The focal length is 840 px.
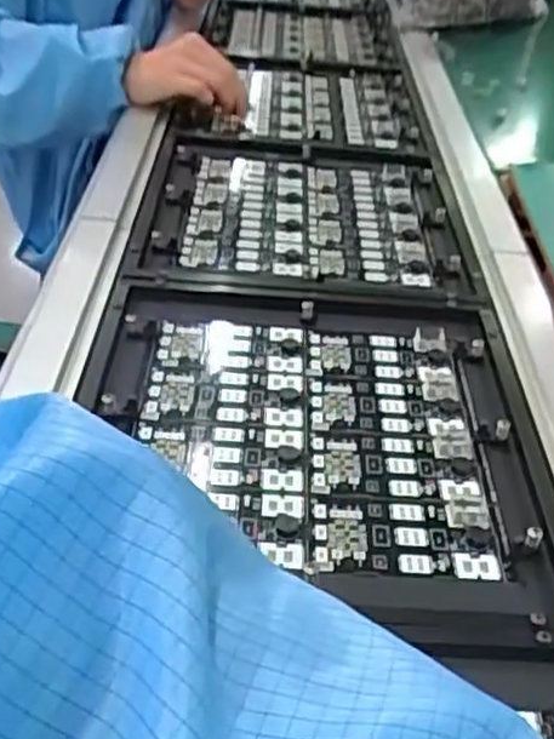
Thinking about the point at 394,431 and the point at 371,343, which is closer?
the point at 394,431

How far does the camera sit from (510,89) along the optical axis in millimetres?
1171

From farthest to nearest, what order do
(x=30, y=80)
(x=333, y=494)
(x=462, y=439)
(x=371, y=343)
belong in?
(x=30, y=80), (x=371, y=343), (x=462, y=439), (x=333, y=494)

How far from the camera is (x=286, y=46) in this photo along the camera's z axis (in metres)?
1.492

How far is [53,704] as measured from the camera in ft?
0.484

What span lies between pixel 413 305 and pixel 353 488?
219 millimetres

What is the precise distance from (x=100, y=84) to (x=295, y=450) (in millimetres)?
597

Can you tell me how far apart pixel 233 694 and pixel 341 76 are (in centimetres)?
109.5

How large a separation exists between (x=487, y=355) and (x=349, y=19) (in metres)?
1.070

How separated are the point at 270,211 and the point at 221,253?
0.319ft

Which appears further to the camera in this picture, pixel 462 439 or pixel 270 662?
pixel 462 439

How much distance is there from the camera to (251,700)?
0.156 m

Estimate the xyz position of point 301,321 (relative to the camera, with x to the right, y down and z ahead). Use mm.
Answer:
(18, -33, 606)

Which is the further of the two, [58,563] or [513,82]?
[513,82]

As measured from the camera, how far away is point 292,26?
4.750ft

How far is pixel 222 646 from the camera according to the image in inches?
6.51

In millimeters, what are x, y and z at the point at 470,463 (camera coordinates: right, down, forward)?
(114, 55, 483)

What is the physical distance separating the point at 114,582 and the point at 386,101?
101.7cm

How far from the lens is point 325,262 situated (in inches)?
27.17

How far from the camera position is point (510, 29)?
56.89 inches

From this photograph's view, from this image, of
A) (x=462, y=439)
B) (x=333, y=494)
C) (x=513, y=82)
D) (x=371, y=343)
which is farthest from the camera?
(x=513, y=82)

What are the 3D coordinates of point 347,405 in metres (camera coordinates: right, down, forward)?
(0.044, 0.023, 0.525)

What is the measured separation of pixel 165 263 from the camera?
670 millimetres
